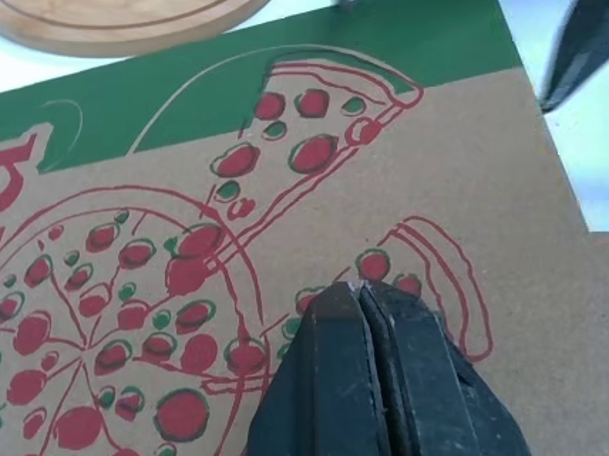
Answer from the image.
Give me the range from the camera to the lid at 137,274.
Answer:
approx. 12.9 centimetres
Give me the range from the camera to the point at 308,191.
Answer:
approx. 12.3 centimetres
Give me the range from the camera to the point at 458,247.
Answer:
approx. 10.5 centimetres
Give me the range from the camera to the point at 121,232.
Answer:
approx. 13.3 centimetres
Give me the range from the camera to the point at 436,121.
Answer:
approx. 12.5 centimetres
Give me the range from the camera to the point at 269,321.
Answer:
approx. 10.8 centimetres
